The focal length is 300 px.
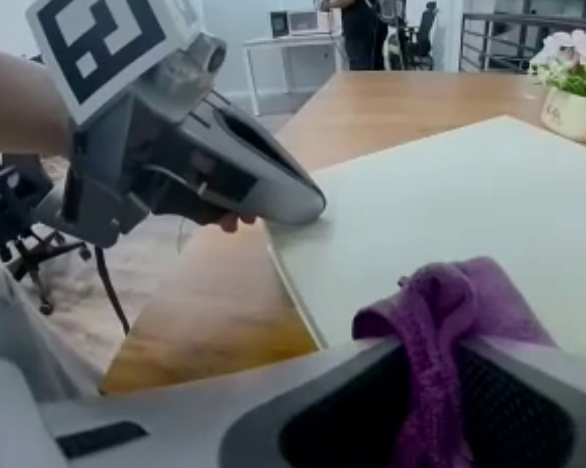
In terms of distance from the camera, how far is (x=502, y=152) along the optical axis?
0.793 ft

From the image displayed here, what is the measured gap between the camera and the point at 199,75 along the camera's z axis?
184 millimetres

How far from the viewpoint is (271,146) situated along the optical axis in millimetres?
226

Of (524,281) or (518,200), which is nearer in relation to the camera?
(524,281)

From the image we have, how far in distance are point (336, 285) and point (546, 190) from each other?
183 millimetres

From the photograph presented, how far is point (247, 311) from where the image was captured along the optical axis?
248 millimetres

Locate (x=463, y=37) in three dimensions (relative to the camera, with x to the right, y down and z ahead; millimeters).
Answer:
(1953, -2535, 2932)

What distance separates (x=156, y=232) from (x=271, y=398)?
6.431 feet

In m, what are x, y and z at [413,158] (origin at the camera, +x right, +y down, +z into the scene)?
(0.110, -0.072, 0.267)

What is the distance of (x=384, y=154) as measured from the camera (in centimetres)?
28.3

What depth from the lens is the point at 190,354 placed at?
0.757 feet

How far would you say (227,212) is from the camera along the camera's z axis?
219mm

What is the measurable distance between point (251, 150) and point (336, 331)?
0.380ft

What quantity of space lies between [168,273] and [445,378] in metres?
0.270

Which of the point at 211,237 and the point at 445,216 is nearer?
the point at 445,216

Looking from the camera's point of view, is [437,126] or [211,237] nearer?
[211,237]

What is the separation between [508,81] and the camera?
64.7cm

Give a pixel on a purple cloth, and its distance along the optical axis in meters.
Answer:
(439,390), 0.090 meters
